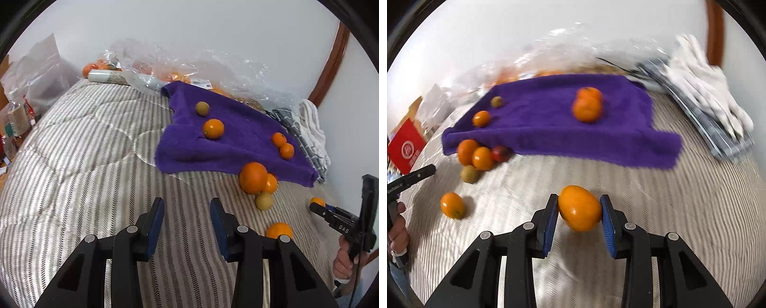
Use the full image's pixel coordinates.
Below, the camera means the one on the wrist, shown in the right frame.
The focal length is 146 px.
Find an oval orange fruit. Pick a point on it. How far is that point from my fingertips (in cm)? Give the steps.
Where the fingertips would meet: at (580, 201), depth ≈ 12.9 cm
Oval orange fruit: at (579, 208), depth ≈ 9.9 cm
Ahead = object depth − fingertip depth = 9.9 − 12.9 = -3.0 cm
Right of the fingertips ≈ -0.1 cm
Down from the fingertips ≈ -0.3 cm
Distance = √(ahead² + right² + down²) = √((-3.0)² + (-0.1)² + (-0.3)²) = 3.0 cm
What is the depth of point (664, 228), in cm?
11.2
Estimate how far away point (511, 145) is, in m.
0.178
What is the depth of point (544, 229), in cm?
7.5
